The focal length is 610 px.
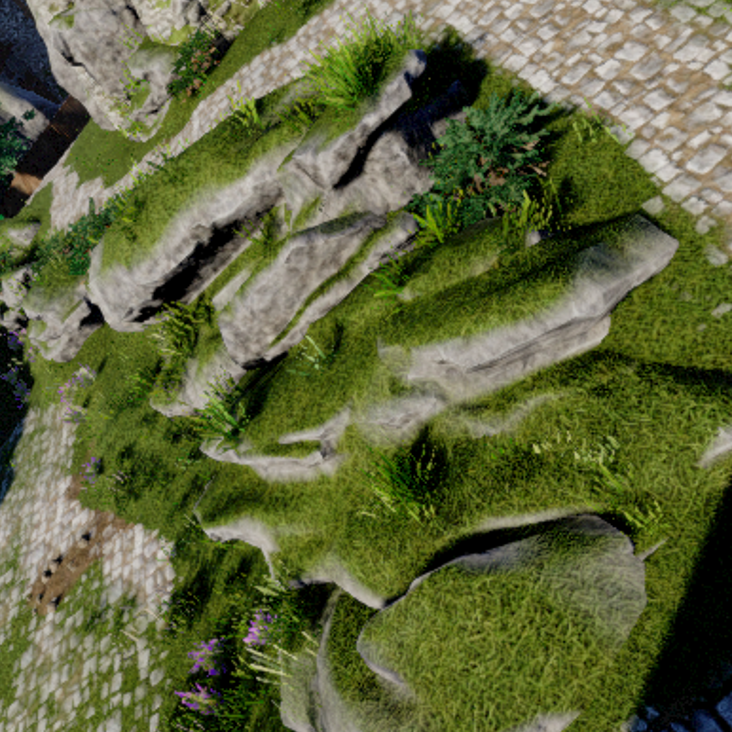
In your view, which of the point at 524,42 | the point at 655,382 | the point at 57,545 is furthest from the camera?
the point at 57,545

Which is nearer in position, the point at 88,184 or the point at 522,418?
the point at 522,418

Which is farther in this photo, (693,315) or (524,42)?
(524,42)

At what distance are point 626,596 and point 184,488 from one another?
10.1 metres

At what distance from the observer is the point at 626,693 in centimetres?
448

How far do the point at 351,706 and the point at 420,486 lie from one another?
2262 mm

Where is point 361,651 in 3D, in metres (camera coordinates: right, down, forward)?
(-0.04, 2.75, 5.53)

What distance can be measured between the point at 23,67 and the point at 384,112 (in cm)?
5096

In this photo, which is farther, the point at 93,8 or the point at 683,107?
the point at 93,8

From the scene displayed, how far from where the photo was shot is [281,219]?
11.1 meters

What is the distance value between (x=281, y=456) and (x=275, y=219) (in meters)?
5.23

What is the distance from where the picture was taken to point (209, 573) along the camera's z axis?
11.1m

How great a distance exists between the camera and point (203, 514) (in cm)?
915

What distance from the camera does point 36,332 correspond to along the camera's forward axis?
1862 centimetres

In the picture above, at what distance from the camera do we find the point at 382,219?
9.48 metres

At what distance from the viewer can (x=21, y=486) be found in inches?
690

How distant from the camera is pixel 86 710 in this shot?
427 inches

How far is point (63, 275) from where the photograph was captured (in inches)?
714

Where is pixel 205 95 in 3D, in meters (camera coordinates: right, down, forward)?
(-4.13, -6.90, 17.07)

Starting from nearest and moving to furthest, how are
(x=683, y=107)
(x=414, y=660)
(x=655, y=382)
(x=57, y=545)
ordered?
(x=414, y=660) → (x=655, y=382) → (x=683, y=107) → (x=57, y=545)

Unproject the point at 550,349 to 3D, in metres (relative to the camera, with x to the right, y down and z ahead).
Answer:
(1.98, -0.13, 6.43)

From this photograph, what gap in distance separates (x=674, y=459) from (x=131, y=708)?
9944mm

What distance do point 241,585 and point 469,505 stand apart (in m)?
5.96
